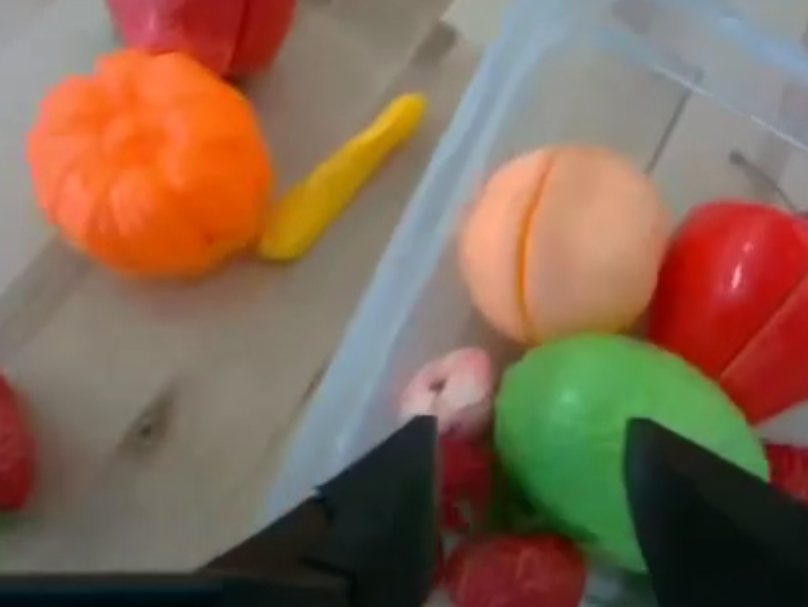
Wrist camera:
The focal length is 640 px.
Query: What's the actual width across the peach-coloured ball, in cm? Roughly is fine.
Result: About 5 centimetres.
